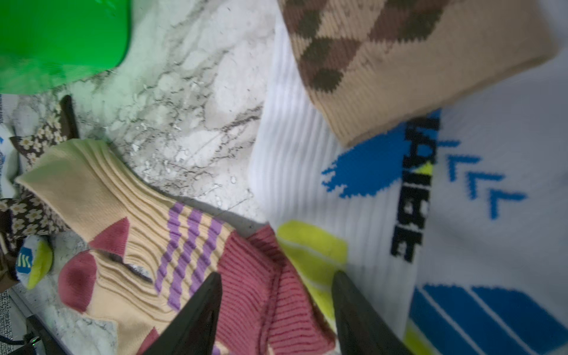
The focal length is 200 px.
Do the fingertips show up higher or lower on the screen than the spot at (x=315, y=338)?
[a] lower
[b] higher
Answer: [b] higher
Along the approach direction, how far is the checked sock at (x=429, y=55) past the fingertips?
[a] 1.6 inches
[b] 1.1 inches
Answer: [b] 1.1 inches
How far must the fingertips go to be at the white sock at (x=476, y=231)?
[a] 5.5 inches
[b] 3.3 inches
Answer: [b] 3.3 inches
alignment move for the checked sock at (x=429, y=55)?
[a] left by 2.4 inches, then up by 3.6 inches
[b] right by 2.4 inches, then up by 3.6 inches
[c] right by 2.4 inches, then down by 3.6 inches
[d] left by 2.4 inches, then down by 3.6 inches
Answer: [b] right by 2.4 inches, then up by 3.6 inches
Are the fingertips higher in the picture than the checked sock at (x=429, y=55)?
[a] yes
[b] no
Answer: [b] no
